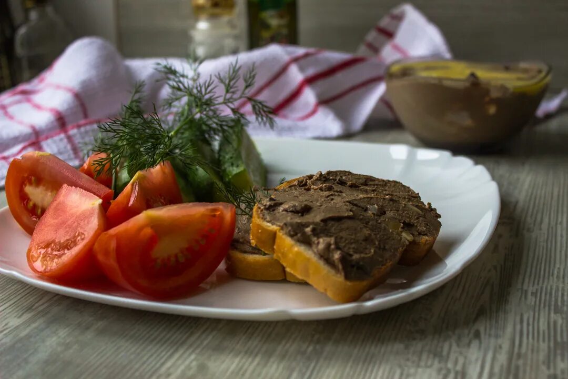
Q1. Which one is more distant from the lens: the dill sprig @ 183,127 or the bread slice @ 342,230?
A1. the dill sprig

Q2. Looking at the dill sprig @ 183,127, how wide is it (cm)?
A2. 10.7 centimetres

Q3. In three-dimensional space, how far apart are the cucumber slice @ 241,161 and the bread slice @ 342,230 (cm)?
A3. 16.2 centimetres

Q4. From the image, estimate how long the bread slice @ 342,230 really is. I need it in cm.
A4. 8.7 centimetres

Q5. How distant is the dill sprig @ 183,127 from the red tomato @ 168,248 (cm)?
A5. 17.7 centimetres

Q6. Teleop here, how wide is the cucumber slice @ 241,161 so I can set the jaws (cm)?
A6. 2.6 centimetres

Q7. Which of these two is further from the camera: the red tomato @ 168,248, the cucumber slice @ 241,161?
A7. the cucumber slice

